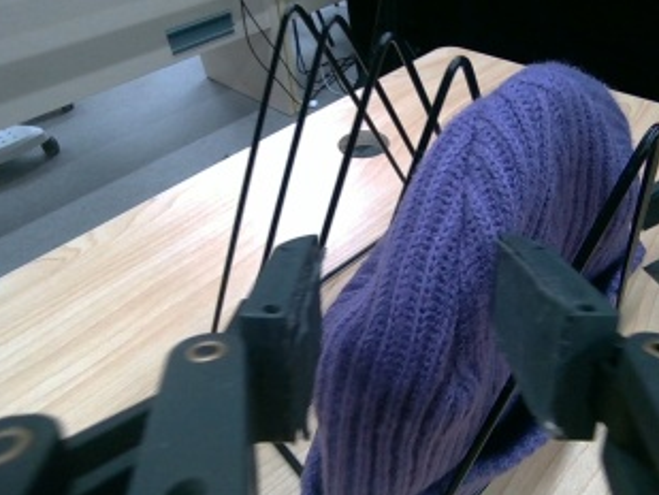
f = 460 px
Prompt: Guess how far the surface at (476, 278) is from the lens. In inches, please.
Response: 3.8

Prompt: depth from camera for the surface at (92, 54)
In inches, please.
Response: 46.3

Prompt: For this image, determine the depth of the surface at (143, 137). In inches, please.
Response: 64.8

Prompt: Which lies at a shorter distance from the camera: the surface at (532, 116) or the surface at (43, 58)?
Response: surface at (532, 116)

